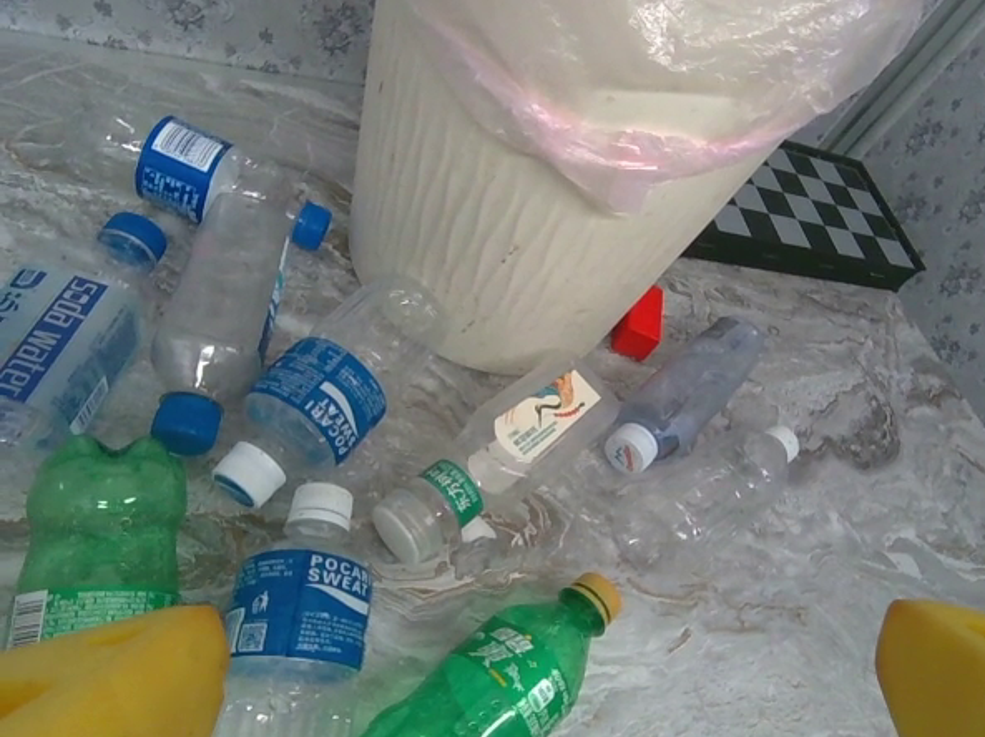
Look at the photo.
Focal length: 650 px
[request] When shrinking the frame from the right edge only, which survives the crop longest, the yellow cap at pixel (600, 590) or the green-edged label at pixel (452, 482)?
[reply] the green-edged label
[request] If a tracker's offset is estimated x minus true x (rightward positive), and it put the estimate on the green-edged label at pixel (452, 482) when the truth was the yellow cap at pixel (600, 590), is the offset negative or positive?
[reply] negative
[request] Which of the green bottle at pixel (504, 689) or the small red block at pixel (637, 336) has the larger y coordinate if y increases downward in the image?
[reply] the green bottle
